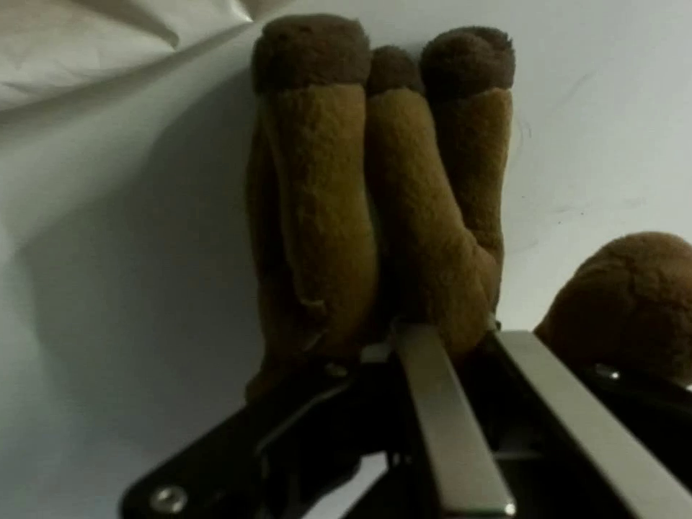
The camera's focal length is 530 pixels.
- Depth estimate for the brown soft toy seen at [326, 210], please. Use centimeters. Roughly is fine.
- 13 cm.
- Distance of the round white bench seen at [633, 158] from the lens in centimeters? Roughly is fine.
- 20 cm.
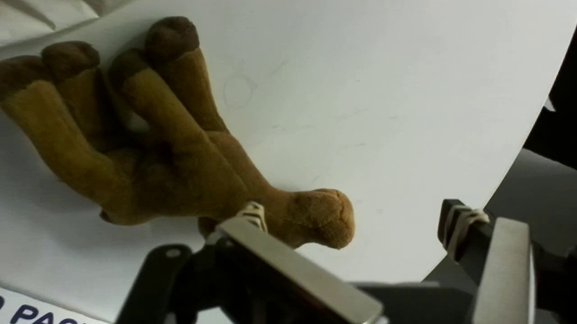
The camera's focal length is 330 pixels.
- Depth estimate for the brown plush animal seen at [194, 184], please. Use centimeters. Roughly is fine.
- 20 cm.
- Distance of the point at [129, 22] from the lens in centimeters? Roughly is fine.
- 21 cm.
